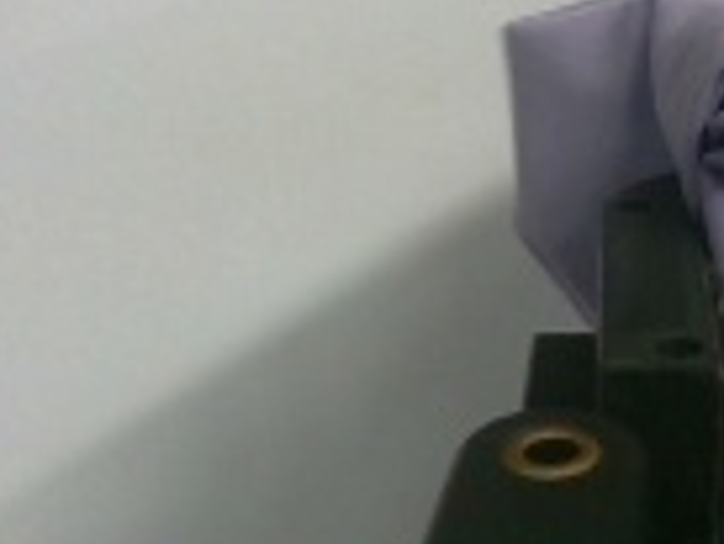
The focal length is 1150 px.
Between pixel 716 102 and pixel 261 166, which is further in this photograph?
pixel 261 166

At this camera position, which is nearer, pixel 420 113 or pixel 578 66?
pixel 578 66

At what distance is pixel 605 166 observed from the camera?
128mm

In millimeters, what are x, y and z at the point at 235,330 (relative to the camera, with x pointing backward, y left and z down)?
(-240, 24, 11)

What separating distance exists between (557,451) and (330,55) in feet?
0.754

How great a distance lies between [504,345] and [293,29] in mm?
106

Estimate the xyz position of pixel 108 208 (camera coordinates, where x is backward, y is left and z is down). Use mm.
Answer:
(-257, 51, -13)

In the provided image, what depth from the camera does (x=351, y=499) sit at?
8.57 inches

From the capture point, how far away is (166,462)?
0.724 feet

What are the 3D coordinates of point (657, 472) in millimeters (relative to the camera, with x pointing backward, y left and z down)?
(-79, -21, 14)

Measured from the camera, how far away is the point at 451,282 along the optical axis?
251mm

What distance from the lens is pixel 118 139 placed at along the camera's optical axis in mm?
269

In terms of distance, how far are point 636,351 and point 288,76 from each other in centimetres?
21.7

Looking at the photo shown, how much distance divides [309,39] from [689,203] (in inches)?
8.00

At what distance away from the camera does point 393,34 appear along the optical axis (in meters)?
0.302

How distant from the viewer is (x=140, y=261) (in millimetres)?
249

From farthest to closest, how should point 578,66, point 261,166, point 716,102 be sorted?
1. point 261,166
2. point 578,66
3. point 716,102

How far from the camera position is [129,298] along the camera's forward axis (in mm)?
243

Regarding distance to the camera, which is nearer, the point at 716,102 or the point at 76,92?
the point at 716,102

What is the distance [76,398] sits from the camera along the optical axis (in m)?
0.228

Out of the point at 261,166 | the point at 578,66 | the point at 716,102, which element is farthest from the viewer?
the point at 261,166

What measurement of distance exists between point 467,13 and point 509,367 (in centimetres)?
11.5

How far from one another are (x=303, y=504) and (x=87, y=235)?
0.076 meters
